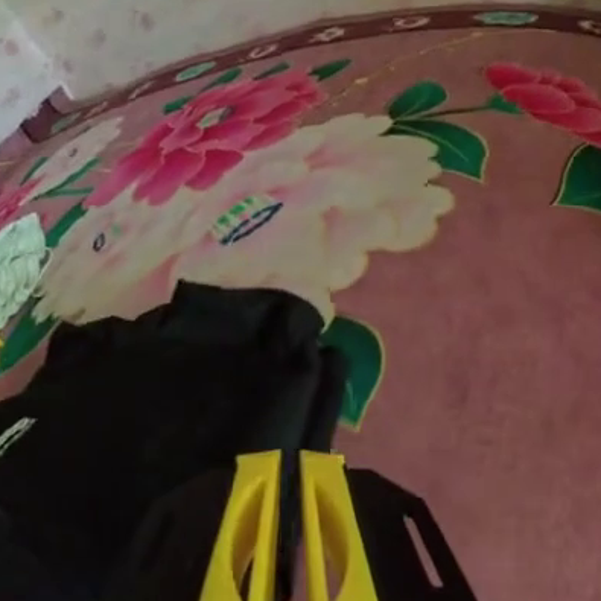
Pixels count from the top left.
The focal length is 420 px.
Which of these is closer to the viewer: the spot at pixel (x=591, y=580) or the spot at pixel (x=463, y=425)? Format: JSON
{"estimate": "spot at pixel (x=591, y=580)"}
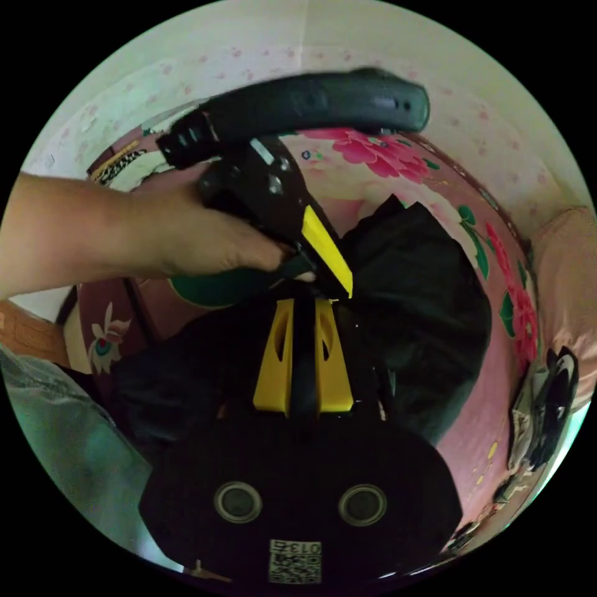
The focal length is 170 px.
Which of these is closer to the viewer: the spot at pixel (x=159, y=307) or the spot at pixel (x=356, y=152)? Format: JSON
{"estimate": "spot at pixel (x=159, y=307)"}
